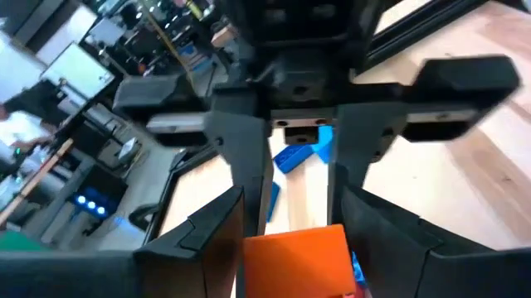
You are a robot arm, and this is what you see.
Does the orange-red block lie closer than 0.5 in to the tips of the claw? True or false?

false

